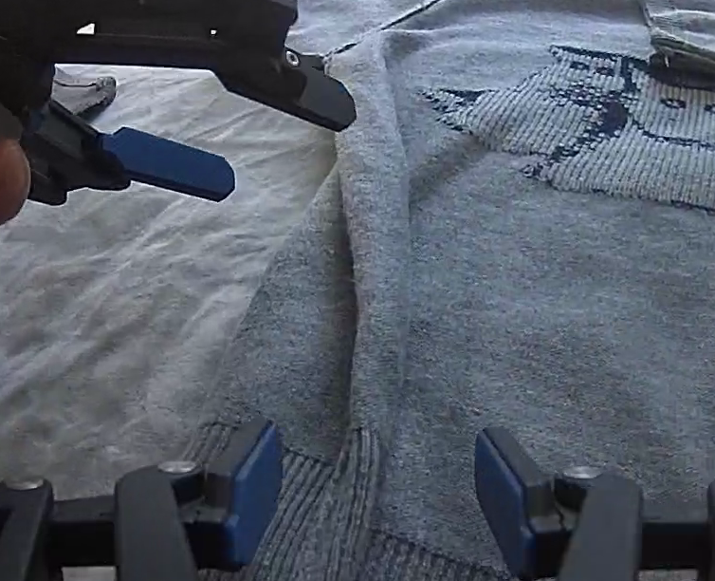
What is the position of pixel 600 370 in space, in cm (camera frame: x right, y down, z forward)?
(7.2, 2.4, 20.0)

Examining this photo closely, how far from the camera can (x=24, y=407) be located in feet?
0.756

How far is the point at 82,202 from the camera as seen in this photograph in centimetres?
32.5

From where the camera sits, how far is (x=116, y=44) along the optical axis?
169 mm

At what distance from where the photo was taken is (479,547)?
16.3 cm

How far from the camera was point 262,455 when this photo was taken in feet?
0.371

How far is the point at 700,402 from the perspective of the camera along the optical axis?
18.7cm

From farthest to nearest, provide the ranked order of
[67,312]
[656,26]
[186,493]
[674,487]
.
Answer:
[656,26] → [67,312] → [674,487] → [186,493]

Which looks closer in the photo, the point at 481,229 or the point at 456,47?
the point at 481,229

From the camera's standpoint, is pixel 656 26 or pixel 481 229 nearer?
pixel 481 229

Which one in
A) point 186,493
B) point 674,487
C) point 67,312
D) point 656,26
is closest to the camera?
point 186,493

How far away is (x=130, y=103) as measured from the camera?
40.3 centimetres

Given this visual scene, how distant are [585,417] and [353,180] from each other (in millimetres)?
120

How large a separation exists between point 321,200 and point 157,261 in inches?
2.86

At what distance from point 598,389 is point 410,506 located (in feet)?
0.218

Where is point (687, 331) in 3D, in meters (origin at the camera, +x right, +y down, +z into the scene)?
(0.105, 0.014, 0.207)

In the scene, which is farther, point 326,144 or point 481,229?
point 326,144

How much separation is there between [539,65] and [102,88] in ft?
0.846

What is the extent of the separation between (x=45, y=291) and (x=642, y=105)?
28.5cm

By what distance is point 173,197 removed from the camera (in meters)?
0.315

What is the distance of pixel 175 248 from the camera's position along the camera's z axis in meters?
0.285

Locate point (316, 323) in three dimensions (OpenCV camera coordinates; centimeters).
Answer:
(-1.3, 1.0, 22.3)

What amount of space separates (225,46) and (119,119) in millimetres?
234
